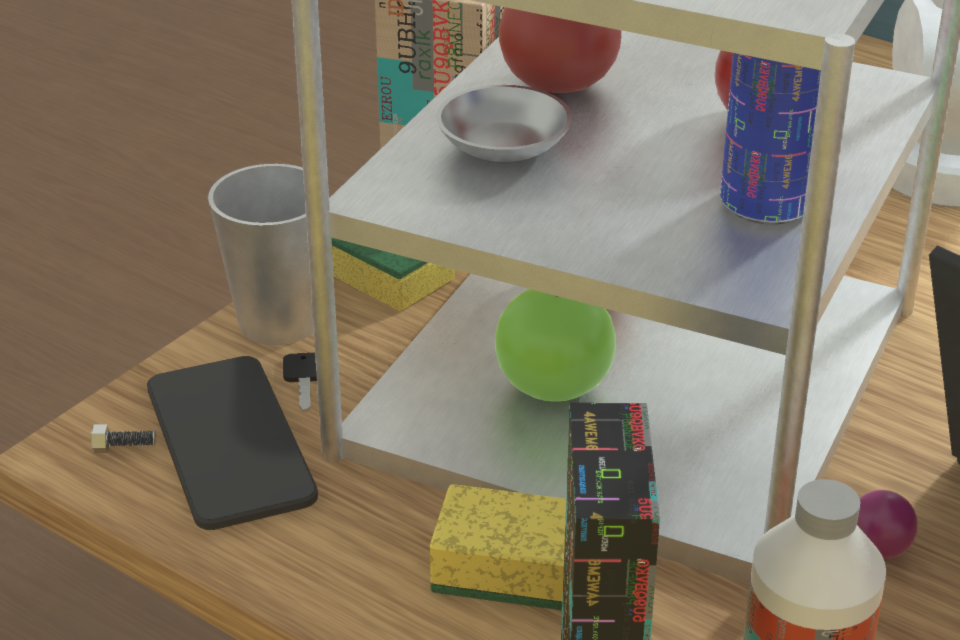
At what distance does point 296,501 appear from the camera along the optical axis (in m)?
1.044

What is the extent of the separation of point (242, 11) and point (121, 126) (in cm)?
44.1

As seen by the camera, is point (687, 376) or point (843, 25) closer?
point (843, 25)

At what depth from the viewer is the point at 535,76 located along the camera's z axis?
1074mm

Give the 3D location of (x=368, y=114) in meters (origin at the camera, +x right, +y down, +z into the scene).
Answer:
(-0.175, -0.323, 2.740)

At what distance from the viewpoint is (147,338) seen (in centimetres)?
224.4

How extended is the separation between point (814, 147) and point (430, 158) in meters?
0.282

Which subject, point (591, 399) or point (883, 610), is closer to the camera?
point (883, 610)

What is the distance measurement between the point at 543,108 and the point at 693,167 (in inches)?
3.96

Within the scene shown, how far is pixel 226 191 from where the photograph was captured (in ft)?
3.840

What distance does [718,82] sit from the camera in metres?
1.051

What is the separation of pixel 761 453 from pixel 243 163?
1665 millimetres

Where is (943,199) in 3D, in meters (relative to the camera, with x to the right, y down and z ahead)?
(0.352, -0.092, 1.328)

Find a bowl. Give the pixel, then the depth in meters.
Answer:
[504, 121], 1.063 meters

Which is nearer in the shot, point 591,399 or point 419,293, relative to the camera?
point 591,399

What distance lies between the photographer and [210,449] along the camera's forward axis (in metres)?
1.083

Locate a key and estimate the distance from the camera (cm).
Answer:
[301, 374], 115.4 cm

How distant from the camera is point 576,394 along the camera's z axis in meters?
1.087

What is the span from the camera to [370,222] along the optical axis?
97.6cm
